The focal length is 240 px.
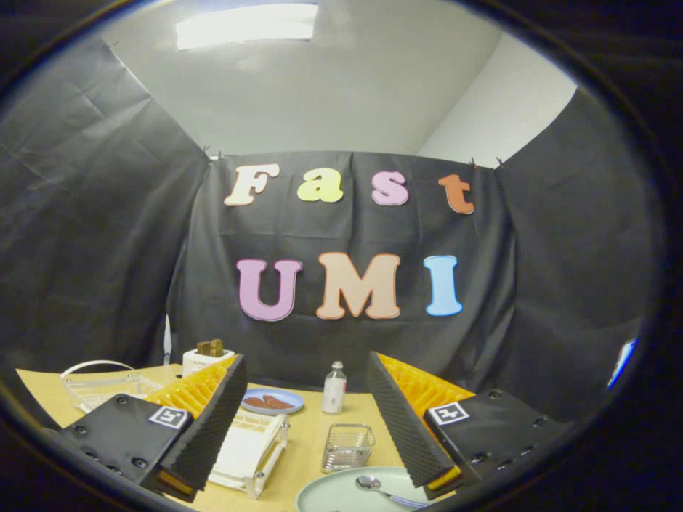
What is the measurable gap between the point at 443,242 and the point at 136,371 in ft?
5.221

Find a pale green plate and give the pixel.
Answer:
(342, 494)

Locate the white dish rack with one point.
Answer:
(248, 451)

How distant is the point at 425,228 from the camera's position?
4.087ft

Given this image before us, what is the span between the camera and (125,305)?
640 millimetres

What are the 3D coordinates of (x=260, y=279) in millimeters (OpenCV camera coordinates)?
(-374, 123, 1052)

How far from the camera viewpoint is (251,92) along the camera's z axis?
5.040 feet

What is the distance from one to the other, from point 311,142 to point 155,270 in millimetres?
2089

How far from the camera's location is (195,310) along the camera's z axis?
0.934m

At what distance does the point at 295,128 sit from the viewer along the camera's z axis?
2.038 metres

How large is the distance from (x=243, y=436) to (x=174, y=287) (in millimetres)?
895

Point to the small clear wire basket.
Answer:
(347, 447)

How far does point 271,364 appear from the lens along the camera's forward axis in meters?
0.941

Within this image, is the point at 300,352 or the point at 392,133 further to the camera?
the point at 392,133

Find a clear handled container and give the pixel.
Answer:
(106, 385)

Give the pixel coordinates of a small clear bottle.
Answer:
(334, 388)

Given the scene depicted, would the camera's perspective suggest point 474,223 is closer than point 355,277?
No

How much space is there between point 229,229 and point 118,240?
1.874 feet

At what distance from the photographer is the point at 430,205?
1315 millimetres

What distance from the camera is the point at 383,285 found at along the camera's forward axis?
1.104 m

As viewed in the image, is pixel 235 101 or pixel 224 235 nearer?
pixel 224 235

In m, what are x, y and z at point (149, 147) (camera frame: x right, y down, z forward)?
(-0.922, -0.651, 0.766)
